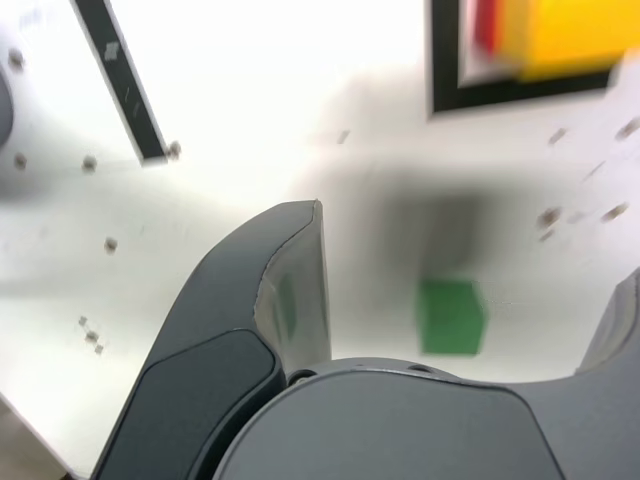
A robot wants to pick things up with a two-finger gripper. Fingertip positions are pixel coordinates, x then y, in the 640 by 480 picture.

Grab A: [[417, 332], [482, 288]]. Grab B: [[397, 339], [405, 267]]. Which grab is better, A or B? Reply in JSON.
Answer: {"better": "A", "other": "slips"}

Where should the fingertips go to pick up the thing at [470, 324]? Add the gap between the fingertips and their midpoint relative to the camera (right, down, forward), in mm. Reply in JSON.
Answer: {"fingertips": [[403, 305], [488, 313]], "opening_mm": 64, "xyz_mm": [98, 53, 296]}

